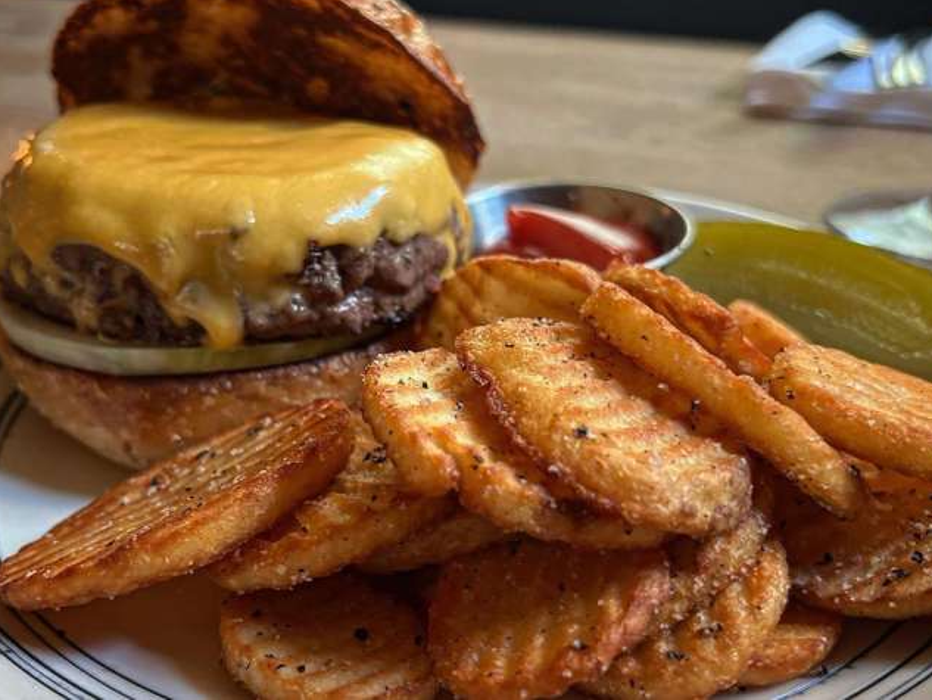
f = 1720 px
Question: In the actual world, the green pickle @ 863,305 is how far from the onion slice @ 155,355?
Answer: 0.162 meters

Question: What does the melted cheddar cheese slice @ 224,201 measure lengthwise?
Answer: 0.096 meters

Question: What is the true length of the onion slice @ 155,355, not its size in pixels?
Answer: 0.080 meters

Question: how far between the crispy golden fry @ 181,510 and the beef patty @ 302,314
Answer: 0.064 meters

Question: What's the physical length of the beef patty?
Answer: 0.092 meters

